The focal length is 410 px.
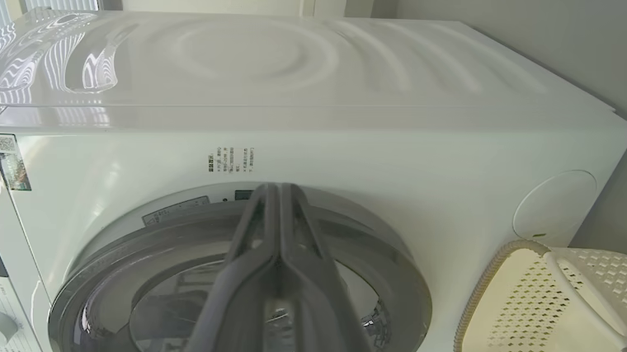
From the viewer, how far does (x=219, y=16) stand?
2.324 feet

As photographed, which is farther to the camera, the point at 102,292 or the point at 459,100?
the point at 459,100

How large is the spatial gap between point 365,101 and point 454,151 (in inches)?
4.30

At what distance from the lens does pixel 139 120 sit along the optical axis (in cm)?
37.7

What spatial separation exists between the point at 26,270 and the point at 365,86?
0.456 m

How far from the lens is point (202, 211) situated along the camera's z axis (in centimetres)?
39.5

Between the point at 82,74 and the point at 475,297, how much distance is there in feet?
1.949

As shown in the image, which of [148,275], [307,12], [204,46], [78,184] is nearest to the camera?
[78,184]

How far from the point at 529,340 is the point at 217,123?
56.6cm

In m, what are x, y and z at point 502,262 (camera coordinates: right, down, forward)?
(0.237, 0.109, 0.545)

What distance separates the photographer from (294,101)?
44.4cm

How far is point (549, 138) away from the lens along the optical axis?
46.4 centimetres

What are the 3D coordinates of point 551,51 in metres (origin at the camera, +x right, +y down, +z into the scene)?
(0.351, -0.186, 0.634)

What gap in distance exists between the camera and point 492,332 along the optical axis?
63.2 centimetres

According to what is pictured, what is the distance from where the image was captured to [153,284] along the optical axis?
0.457 meters

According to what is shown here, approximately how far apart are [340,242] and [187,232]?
0.155 metres

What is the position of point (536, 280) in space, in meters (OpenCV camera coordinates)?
(0.292, 0.138, 0.572)

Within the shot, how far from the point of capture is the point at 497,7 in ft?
2.434

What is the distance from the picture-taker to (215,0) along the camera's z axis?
1.217m

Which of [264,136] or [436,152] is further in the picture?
[436,152]

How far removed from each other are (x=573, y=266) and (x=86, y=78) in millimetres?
569

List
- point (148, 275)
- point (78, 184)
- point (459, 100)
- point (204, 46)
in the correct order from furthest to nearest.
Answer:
point (204, 46) > point (459, 100) > point (148, 275) > point (78, 184)

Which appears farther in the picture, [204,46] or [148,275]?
[204,46]
